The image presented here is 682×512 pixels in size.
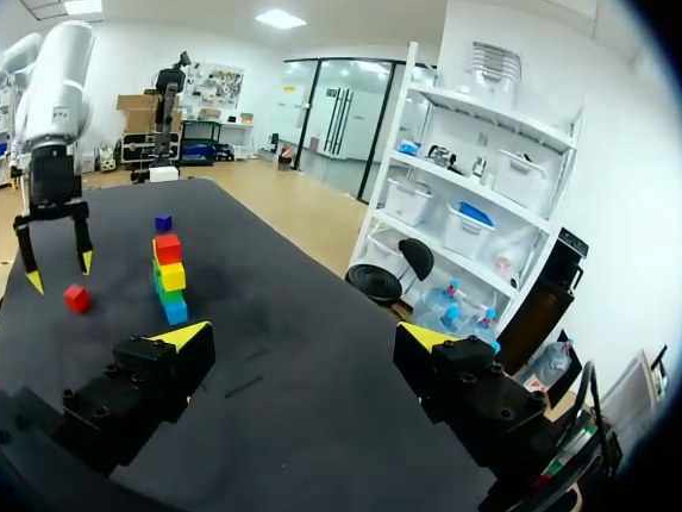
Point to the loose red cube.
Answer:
(74, 299)

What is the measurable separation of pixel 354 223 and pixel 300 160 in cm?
202.0

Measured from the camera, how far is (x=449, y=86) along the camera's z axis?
1.411m

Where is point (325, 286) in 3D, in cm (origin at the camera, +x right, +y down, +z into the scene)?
(-3.0, 6.0, 49.3)

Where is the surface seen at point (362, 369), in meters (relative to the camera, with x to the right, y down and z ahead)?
(0.034, 0.167, 0.342)

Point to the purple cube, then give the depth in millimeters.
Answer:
(163, 222), 468 millimeters

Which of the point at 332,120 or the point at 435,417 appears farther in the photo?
the point at 332,120

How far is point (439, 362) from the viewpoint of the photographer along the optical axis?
0.250ft

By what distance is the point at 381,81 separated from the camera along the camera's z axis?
2.805 meters

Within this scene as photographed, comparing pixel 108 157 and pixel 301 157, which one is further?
pixel 301 157

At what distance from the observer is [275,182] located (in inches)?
136.70

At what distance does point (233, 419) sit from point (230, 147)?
15.863 ft

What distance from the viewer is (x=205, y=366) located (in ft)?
0.279

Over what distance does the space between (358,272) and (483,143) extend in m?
1.249

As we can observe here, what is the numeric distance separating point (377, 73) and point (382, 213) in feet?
8.443

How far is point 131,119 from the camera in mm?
2199

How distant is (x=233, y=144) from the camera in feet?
13.869

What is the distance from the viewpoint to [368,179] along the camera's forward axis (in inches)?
134.30

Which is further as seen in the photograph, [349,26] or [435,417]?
[349,26]
